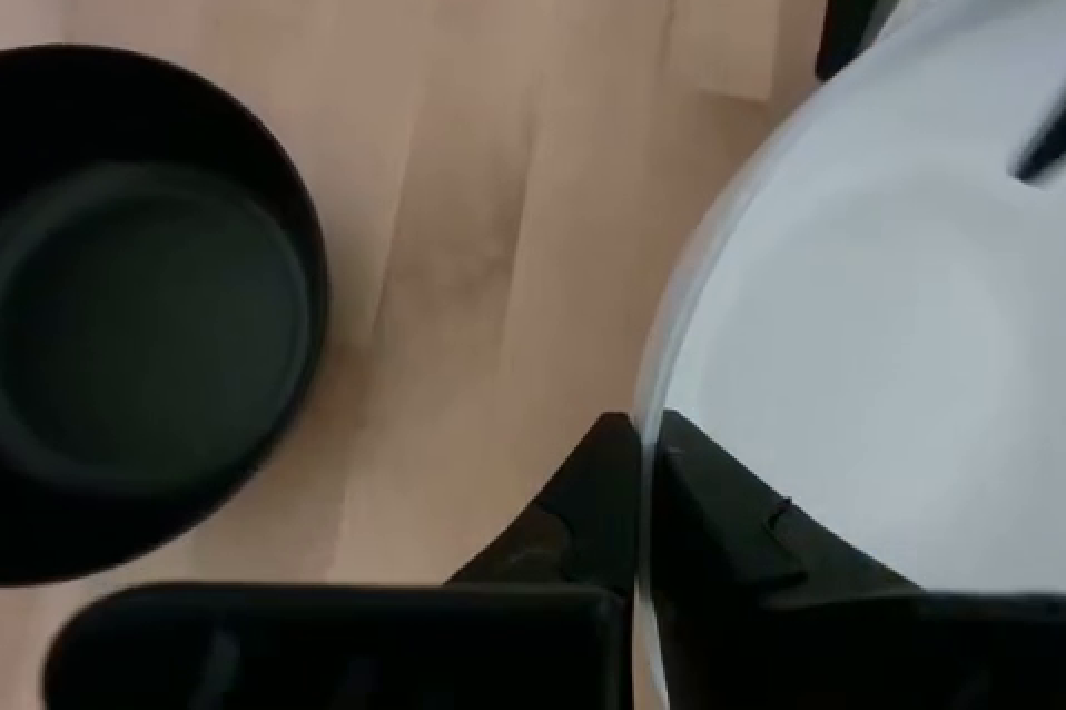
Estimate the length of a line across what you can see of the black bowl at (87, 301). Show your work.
True size ≈ 15.7 cm
Opposite edges: (87, 47), (87, 573)
Size in pixels = 573 − 47 = 526 px
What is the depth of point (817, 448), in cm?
14.4
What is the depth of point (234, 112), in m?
0.224
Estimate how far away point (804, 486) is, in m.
0.145
